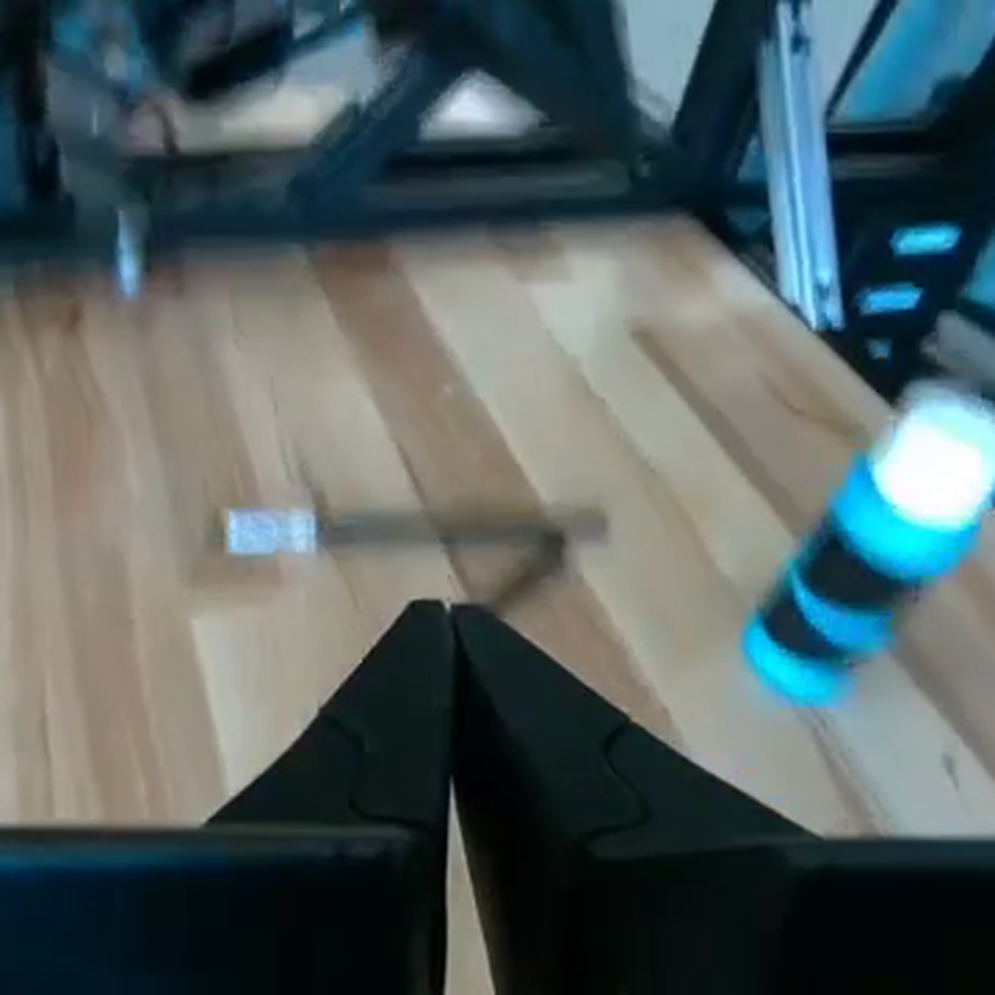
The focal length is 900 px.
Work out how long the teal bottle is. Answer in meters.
About 0.104 meters
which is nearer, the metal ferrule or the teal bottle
The teal bottle
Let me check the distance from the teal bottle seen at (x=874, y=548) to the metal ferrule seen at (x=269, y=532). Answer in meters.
About 0.182 meters
